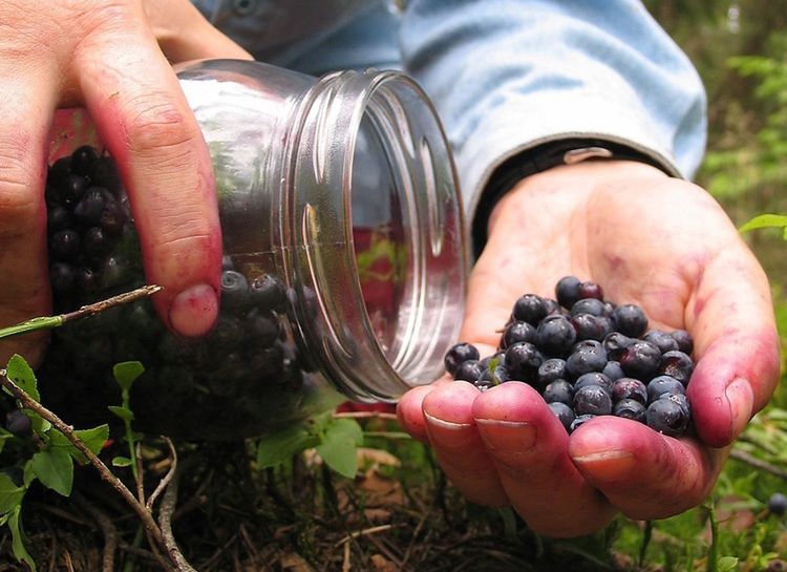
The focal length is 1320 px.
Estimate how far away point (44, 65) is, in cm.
26.5
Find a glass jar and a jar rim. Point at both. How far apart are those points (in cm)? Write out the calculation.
Glass jar: pixel (284, 258), depth ≈ 29.3 cm
Jar rim: pixel (336, 225), depth ≈ 29.3 cm
Difference in the image plane ≈ 1.4 cm
Depth difference = 29.3 - 29.3 = 0.0 cm
Straight-line distance = sqrt(difference in the image plane^2 + depth difference^2) = sqrt(1.4^2 + 0.0^2) = 1.4 cm
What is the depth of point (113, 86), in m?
0.265
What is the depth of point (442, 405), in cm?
26.7
